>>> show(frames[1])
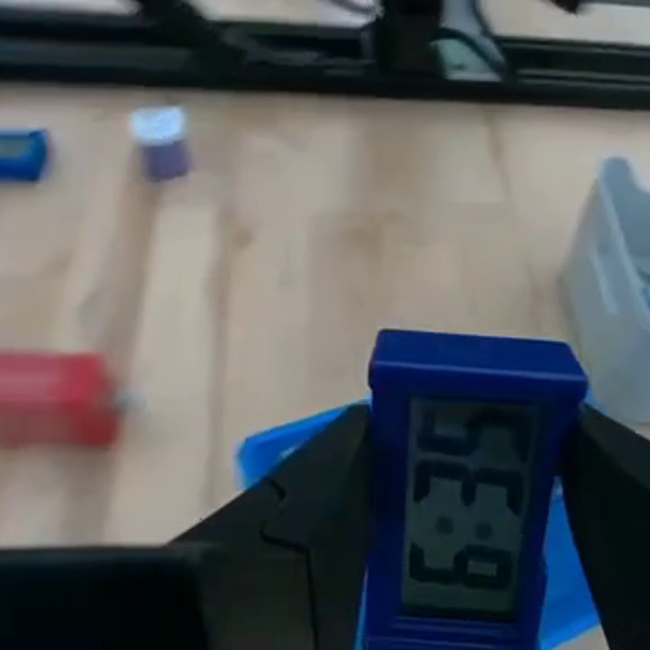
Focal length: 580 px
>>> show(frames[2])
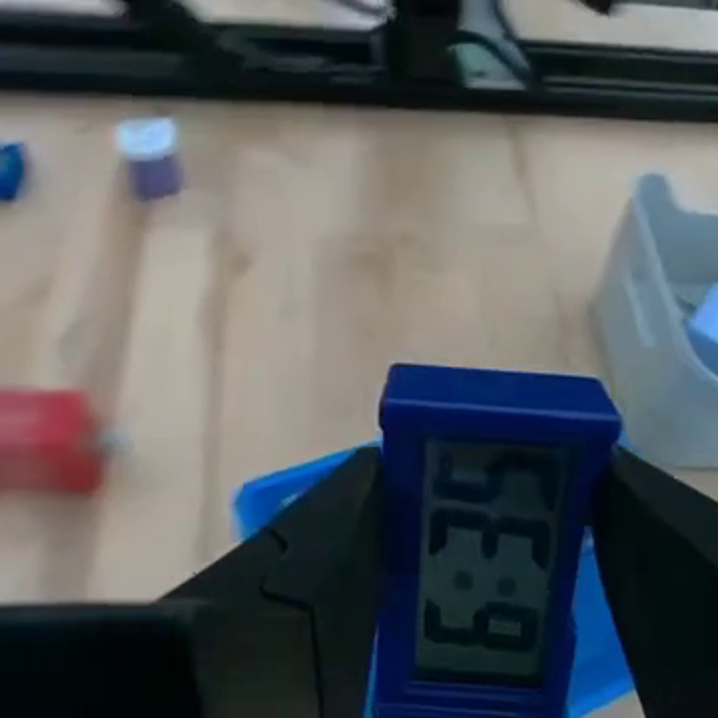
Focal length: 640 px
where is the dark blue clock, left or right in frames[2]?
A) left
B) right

B

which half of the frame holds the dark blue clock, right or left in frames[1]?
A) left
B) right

B

